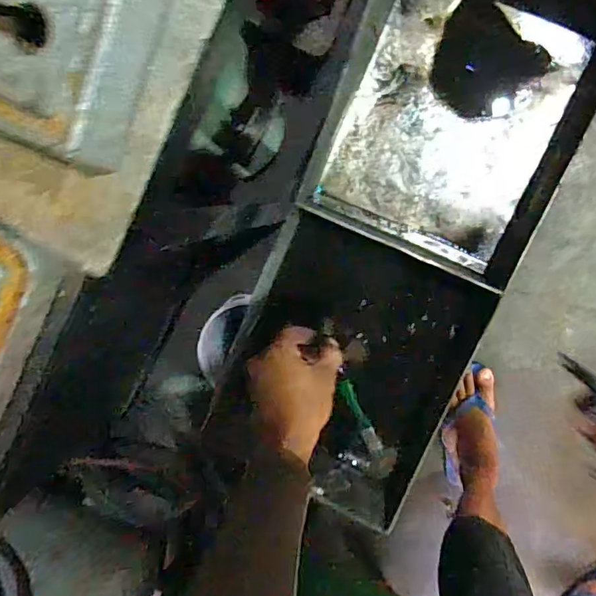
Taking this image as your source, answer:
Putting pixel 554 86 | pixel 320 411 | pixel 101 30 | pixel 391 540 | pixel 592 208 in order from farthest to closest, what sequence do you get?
pixel 391 540 > pixel 592 208 > pixel 554 86 > pixel 320 411 > pixel 101 30

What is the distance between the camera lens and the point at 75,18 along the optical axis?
30.7 centimetres

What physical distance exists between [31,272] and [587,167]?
89.6 centimetres

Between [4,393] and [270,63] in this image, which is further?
[270,63]

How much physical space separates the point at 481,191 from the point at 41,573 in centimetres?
91.1

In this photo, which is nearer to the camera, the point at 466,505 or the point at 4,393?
the point at 4,393

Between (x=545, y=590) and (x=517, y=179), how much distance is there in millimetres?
835

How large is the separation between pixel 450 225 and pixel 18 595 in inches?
34.26

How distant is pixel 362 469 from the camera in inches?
28.80

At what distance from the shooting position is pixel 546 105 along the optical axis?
0.65 metres

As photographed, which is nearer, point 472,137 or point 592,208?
point 472,137

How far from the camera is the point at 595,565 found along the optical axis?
3.405ft

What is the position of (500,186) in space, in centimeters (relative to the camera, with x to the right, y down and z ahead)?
(26.8, -14.8, 67.5)

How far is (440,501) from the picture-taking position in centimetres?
107.3

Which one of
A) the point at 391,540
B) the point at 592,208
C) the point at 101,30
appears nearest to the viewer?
the point at 101,30

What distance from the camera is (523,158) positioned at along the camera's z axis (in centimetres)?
65.9

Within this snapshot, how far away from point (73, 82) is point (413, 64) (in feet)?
1.59

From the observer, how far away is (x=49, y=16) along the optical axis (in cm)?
30.7

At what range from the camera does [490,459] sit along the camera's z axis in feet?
3.19

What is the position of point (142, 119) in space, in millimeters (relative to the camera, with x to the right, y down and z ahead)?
(-104, -120, 359)

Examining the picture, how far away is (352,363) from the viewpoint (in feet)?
2.45

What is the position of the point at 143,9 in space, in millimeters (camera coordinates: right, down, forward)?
(-96, -180, 328)

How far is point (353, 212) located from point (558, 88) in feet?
1.00
